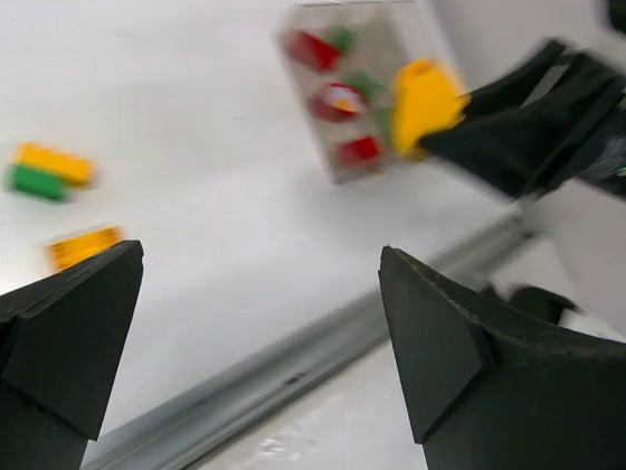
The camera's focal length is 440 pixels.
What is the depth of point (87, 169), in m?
0.410
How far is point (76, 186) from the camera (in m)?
0.426
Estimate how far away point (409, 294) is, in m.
0.116
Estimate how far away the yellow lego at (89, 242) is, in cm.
39.3
